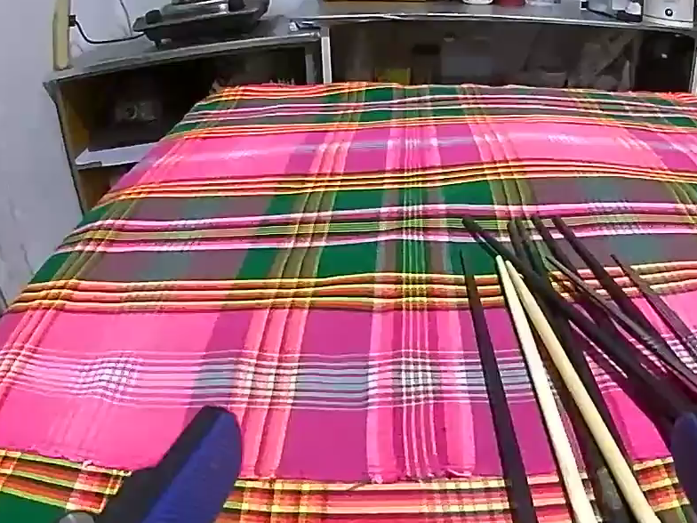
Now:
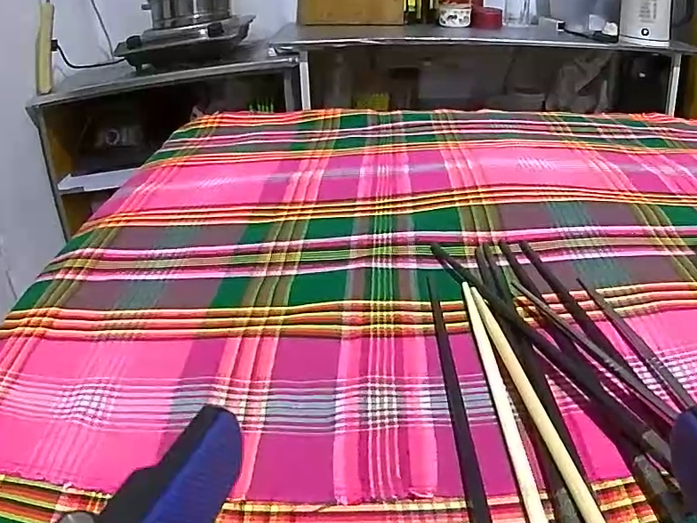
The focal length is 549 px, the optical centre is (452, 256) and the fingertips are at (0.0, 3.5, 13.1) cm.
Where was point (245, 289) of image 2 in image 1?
[272, 260]
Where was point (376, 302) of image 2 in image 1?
[408, 275]
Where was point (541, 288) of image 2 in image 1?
[576, 264]
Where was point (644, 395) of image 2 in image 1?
[682, 373]
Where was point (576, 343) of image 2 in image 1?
[613, 319]
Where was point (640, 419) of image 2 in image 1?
[679, 398]
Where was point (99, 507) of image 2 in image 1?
[108, 497]
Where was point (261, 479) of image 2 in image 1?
[291, 457]
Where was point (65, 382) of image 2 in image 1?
[85, 356]
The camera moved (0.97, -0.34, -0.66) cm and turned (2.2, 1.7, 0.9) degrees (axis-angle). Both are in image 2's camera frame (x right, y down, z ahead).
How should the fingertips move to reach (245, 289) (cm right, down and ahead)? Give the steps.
Same point in image 1: (272, 260)
Lens distortion: small
Without the rotation = (272, 260) rotated by (-2.2, -1.7, -0.9) degrees = (254, 284)
Disparity in x = 254 - 245 = 9 px, too small to triangulate
Estimated depth ≈ 31.4 cm
Right of the camera ≈ -12.4 cm
Down from the camera ≈ 2.0 cm
Offset = (right, down, depth) - fingertips = (-12.4, 2.0, 31.4) - (0.0, 3.5, 13.1) = (-12.4, -1.5, 18.3) cm
Would the fingertips close on that exact spot? no
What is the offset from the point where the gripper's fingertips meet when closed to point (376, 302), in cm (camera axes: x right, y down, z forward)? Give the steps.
Same point in image 1: (408, 275)
Lens distortion: small
Without the rotation = (408, 275) rotated by (-2.2, -1.7, -0.9) degrees = (392, 297)
Disparity in x = 392 - 376 = 16 px
Pixels from centre = 392 - 452 = -60 px
Depth = (focal length · move right - pixels from centre · move ahead) / disparity = (549 · 0.97 - (-60) · (-0.66)) / 16 = (532.53 - 39.6) / 16 = 492.93 / 16 = 30.8 cm
Right of the camera = (x - centre x) · depth / focal length = (376 - 452) · 30.8 / 549 = -4.3 cm
Down from the camera = (y - centre y) · depth / focal length = (302 - 256) · 30.8 / 549 = 2.6 cm
Offset = (right, down, depth) - fingertips = (-4.3, 2.6, 30.8) - (0.0, 3.5, 13.1) = (-4.3, -0.9, 17.7) cm
Would the fingertips close on that exact spot? no
